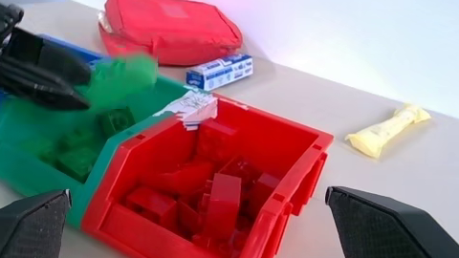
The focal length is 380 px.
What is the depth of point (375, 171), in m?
0.424
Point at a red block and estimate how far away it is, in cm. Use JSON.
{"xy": [154, 205], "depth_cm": 25.9}
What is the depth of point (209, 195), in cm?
24.3
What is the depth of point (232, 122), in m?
0.348
